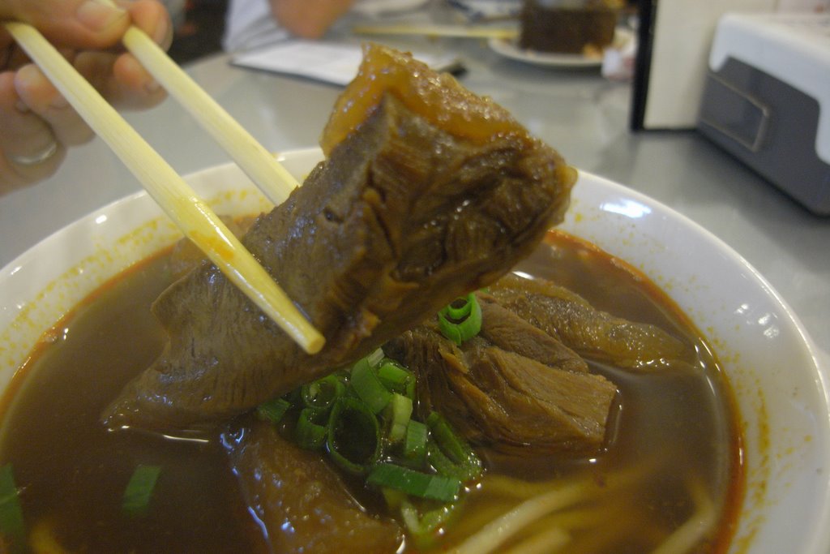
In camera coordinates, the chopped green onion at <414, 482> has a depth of 153mm.
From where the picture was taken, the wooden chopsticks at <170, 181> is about 152mm away.
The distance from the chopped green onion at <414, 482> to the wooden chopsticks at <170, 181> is 85mm.
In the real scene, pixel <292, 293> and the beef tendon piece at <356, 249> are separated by 20mm, point to point.
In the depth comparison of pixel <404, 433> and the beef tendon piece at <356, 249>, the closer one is the beef tendon piece at <356, 249>.
